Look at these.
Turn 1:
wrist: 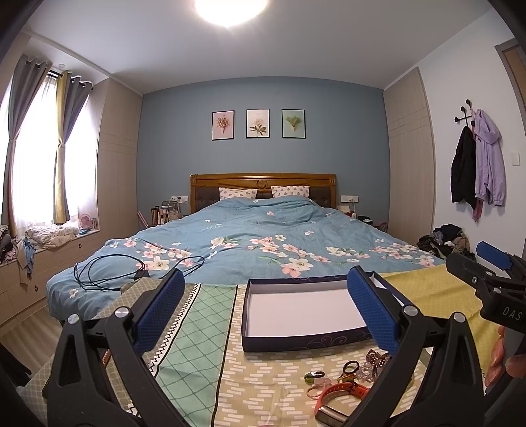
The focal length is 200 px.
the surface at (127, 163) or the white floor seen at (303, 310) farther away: the surface at (127, 163)
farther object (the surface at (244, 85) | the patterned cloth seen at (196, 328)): the surface at (244, 85)
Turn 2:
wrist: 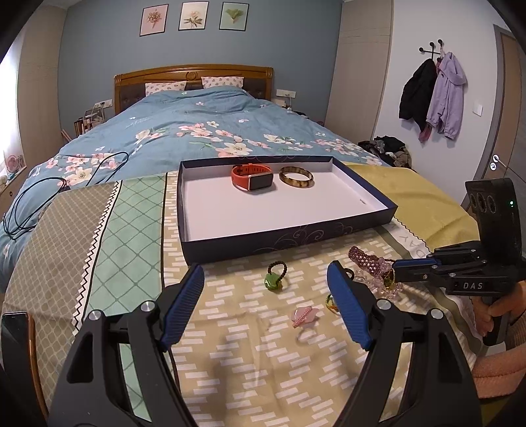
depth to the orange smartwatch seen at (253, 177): 1 foot
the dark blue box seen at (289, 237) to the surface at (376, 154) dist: 6 feet
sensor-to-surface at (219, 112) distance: 4 feet
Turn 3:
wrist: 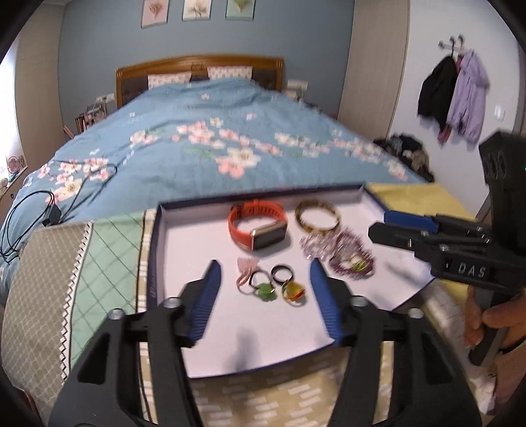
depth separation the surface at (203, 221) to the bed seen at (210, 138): 1 foot
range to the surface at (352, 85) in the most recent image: 6 feet
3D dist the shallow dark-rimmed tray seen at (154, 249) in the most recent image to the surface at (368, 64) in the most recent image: 8 feet
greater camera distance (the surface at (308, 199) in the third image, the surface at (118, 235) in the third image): the surface at (308, 199) in the third image
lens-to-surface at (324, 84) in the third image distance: 7 feet
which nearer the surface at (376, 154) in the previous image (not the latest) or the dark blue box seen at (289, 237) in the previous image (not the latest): the dark blue box seen at (289, 237) in the previous image (not the latest)
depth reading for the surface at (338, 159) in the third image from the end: 8 feet
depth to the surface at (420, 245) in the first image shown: 5 feet
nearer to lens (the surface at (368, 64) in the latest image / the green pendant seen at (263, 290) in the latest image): the green pendant seen at (263, 290) in the latest image
